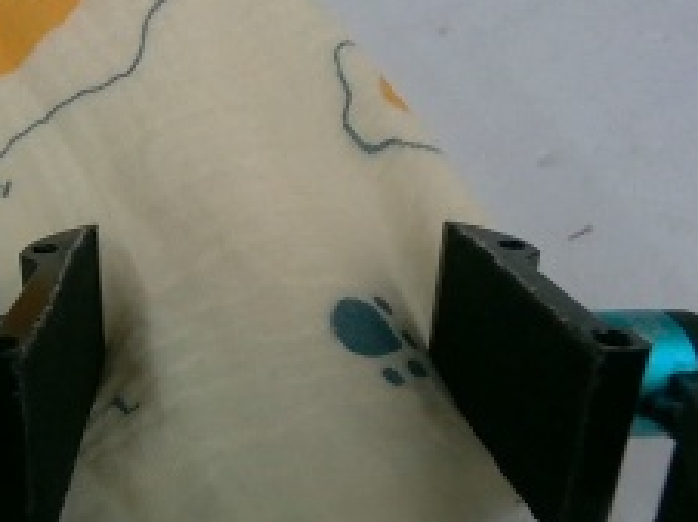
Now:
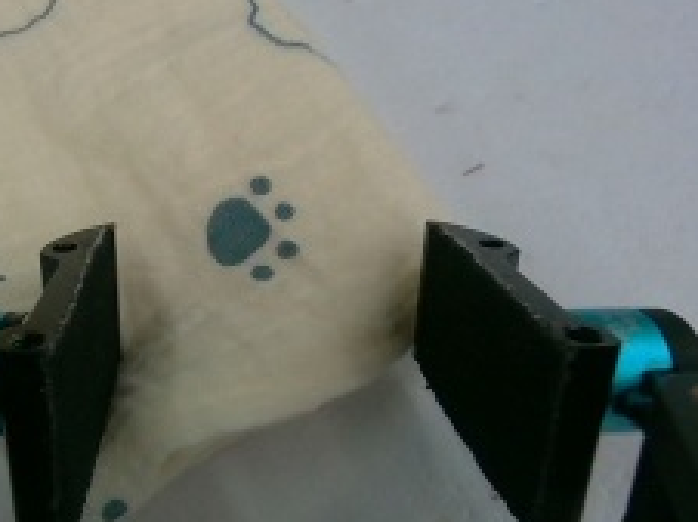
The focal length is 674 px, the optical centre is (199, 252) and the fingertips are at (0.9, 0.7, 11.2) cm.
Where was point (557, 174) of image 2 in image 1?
[677, 240]
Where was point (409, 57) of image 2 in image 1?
[510, 99]
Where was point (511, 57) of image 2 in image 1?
[625, 102]
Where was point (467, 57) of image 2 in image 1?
[576, 101]
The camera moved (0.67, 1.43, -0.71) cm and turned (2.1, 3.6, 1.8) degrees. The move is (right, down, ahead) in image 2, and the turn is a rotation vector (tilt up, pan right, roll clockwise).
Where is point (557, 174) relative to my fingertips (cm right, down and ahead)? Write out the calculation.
Match in image 1: (677, 240)
Lens distortion: small
With the camera's turn undone = (677, 240) rotated by (-2.1, -3.6, -1.8) degrees = (616, 251)
Parallax in y = 251 - 174 = 77 px
Pixels from centre = 251 - 252 = -1 px
Depth = (focal length · move down - pixels from centre · move ahead) / parallax = (674 · 1.43 - (-1) · (-0.71)) / 77 = (963.82 - 0.71) / 77 = 963.11 / 77 = 12.5 cm
Right of the camera = (x - centre x) · depth / focal length = (557 - 199) · 12.5 / 674 = 6.6 cm
Down from the camera = (y - centre y) · depth / focal length = (174 - 252) · 12.5 / 674 = -1.4 cm
From the fingertips = (right, down, depth) - fingertips = (6.6, -1.4, 12.5) - (0.9, 0.7, 11.2) = (5.7, -2.1, 1.3) cm
Between the fingers? no
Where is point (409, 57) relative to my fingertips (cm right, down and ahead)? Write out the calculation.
Match in image 1: (510, 99)
Lens distortion: small
With the camera's turn undone = (510, 99) rotated by (-2.1, -3.6, -1.8) degrees = (454, 120)
Parallax in y = 120 - 57 = 63 px
Pixels from centre = 120 - 252 = -132 px
Depth = (focal length · move down - pixels from centre · move ahead) / parallax = (674 · 1.43 - (-132) · (-0.71)) / 63 = (963.82 - 93.72) / 63 = 870.1 / 63 = 13.8 cm
Right of the camera = (x - centre x) · depth / focal length = (409 - 199) · 13.8 / 674 = 4.3 cm
Down from the camera = (y - centre y) · depth / focal length = (57 - 252) · 13.8 / 674 = -4.0 cm
From the fingertips = (right, down, depth) - fingertips = (4.3, -4.0, 13.8) - (0.9, 0.7, 11.2) = (3.4, -4.7, 2.6) cm
Between the fingers? no
